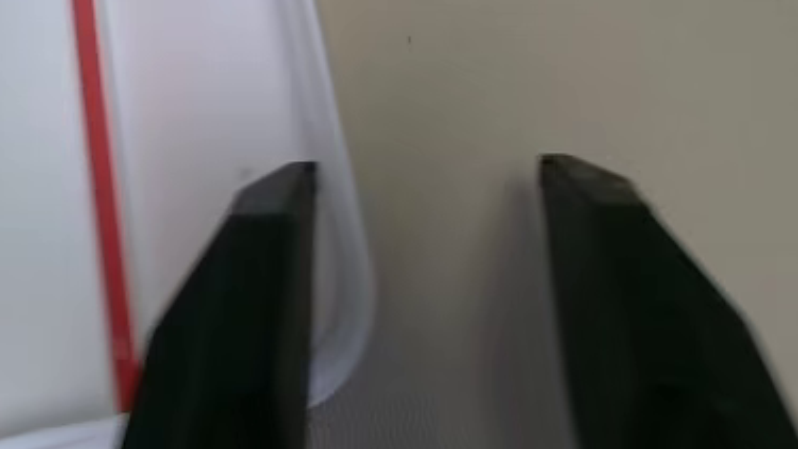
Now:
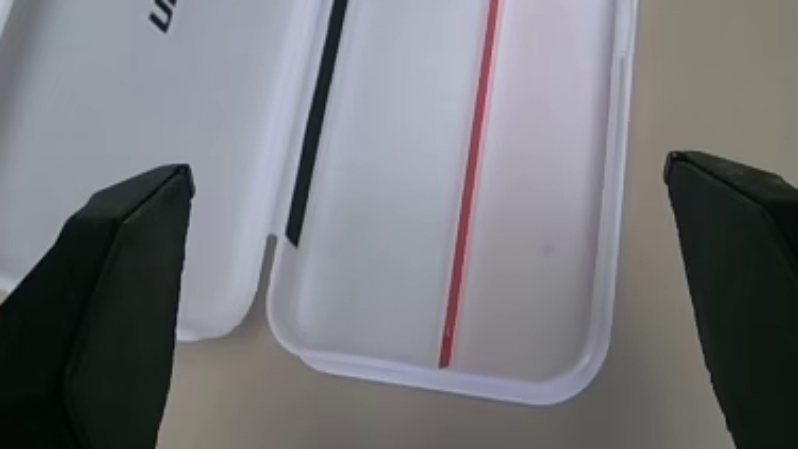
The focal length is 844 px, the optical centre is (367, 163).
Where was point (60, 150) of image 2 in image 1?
out of view
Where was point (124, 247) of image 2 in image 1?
on the gripper
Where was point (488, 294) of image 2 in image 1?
out of view
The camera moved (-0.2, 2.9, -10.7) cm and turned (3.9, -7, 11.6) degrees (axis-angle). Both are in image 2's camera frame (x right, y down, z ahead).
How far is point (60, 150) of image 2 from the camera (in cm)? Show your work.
Match in image 1: out of view, so can't triangulate
Depth by eye ≈ 18.7 cm
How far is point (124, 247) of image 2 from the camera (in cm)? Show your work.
Match in image 1: it moves with the camera, so can't triangulate
Depth by eye ≈ 10.0 cm
